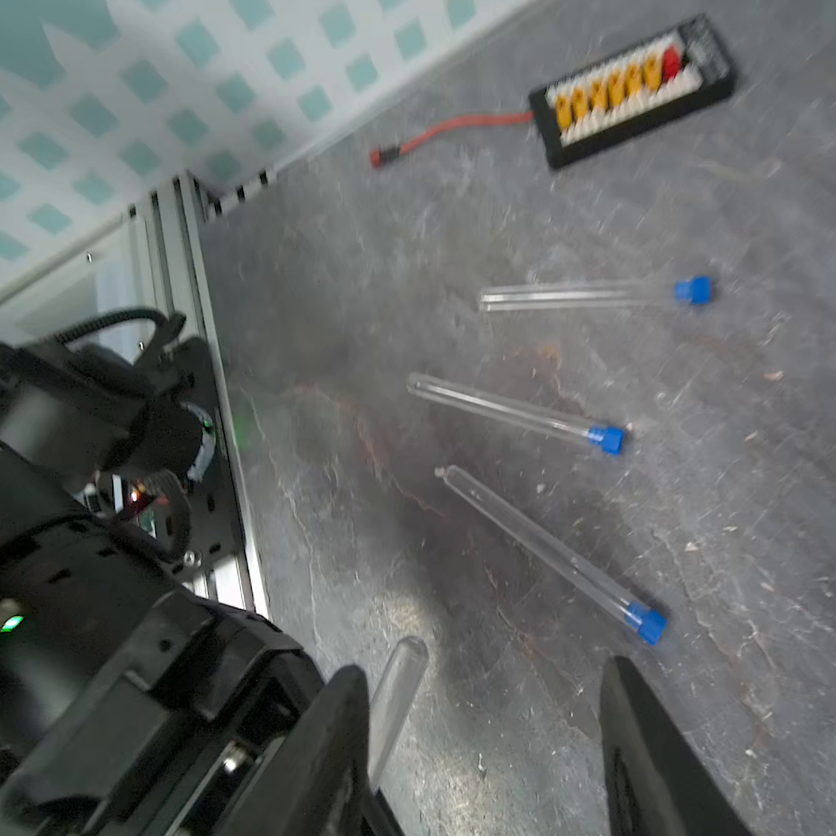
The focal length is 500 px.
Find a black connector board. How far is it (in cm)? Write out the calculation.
Position in the image: (670, 73)
Endpoints: (616, 53), (648, 130)
Apparent span = sqrt((648 - 616)^2 + (130 - 53)^2) = 83 px
Physical span ≈ 6.7 cm
Depth = focal length * physical span / apparent span = 500 * 6.7 / 83 = 40.4 cm
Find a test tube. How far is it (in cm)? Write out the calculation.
Position in the image: (596, 585)
Endpoints: (445, 468), (661, 634)
Apparent span = sqrt((661 - 445)^2 + (634 - 468)^2) = 272 px
Physical span ≈ 16.6 cm
Depth = focal length * physical span / apparent span = 500 * 16.6 / 272 = 30.5 cm
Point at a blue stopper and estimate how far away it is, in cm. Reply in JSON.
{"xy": [606, 436], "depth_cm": 31.8}
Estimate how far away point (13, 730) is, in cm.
14.3
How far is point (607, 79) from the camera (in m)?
0.392
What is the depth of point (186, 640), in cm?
13.3
